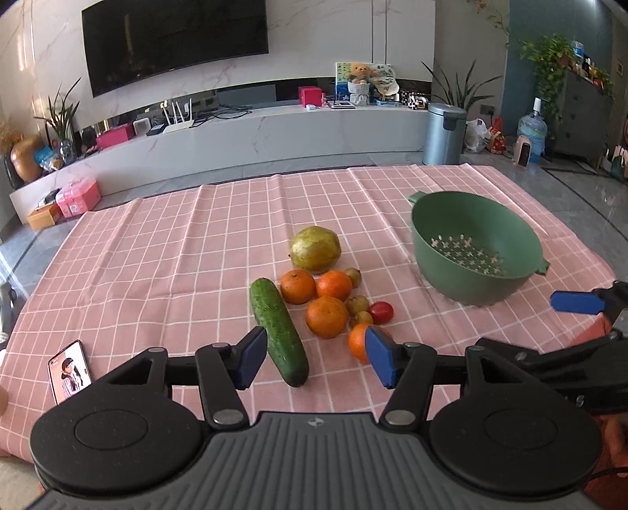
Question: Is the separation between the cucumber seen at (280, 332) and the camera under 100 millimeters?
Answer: no

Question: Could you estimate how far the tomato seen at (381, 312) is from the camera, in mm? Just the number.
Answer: 323

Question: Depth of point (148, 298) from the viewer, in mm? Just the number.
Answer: 365

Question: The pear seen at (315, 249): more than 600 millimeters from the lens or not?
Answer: no

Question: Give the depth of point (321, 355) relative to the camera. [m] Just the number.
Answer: 0.304

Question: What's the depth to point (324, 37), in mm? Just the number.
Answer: 1452

